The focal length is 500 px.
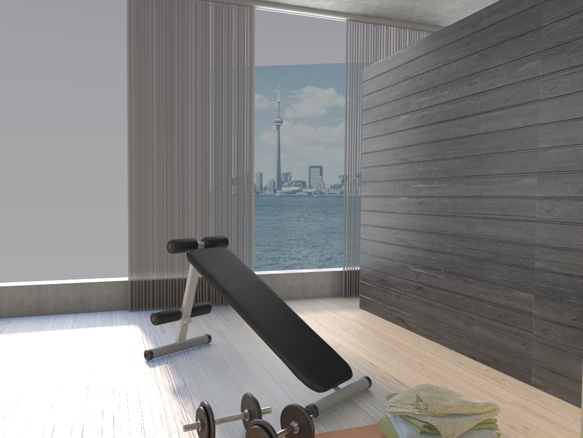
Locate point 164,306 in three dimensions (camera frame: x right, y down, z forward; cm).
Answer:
(-112, 77, 444)

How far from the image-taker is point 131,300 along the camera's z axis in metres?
4.36

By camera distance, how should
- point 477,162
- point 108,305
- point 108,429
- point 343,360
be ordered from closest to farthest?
point 108,429
point 343,360
point 477,162
point 108,305

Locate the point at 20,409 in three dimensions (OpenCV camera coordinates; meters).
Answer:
(-1.27, 0.89, 2.36)

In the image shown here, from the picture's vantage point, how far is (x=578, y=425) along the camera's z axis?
225 centimetres

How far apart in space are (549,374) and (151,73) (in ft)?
12.1

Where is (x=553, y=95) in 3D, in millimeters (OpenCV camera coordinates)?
(1330, -626, 2566)

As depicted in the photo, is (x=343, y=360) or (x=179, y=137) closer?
(x=343, y=360)

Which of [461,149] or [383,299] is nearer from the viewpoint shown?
[461,149]

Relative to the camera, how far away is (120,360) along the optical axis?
3.08m

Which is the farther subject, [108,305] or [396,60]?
[108,305]

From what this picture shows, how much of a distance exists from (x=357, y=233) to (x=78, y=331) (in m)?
2.69

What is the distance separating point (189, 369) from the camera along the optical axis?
2.92 m

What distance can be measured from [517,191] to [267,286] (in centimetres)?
151

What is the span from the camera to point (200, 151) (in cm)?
449

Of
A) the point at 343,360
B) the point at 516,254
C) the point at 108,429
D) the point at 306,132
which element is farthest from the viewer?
the point at 306,132

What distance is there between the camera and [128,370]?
289 cm

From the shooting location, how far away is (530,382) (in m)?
2.72

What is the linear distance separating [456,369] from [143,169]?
293 cm

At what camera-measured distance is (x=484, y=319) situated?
305 cm

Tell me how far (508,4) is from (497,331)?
1864 millimetres

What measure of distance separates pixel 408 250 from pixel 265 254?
3115cm

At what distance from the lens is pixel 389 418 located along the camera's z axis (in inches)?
84.9
